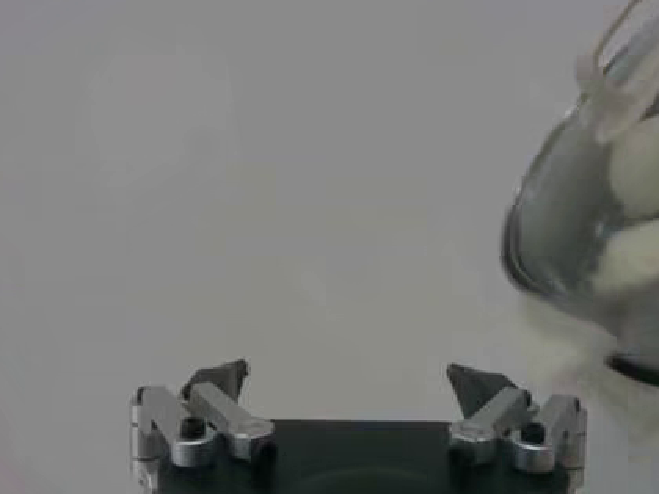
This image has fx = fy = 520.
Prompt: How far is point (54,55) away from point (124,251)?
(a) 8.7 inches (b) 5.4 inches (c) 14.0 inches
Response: (a)

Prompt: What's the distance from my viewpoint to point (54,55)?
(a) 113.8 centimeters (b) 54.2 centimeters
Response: (b)

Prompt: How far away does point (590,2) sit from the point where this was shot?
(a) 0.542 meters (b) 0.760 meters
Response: (a)

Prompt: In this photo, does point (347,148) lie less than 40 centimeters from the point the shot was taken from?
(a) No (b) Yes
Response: (a)

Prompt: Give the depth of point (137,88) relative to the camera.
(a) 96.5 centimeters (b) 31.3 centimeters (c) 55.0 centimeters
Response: (c)

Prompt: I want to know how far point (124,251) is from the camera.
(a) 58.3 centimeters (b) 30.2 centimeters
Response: (a)

